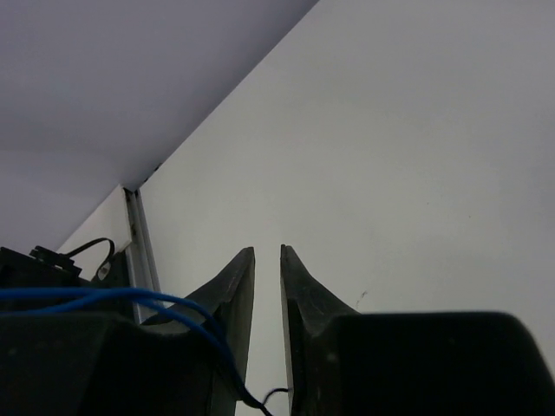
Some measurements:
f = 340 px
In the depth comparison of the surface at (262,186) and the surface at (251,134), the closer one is the surface at (262,186).
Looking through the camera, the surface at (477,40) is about 306 millimetres away.
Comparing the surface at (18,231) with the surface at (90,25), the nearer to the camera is the surface at (90,25).
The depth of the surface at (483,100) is 273 millimetres.
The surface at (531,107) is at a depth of 246 millimetres.
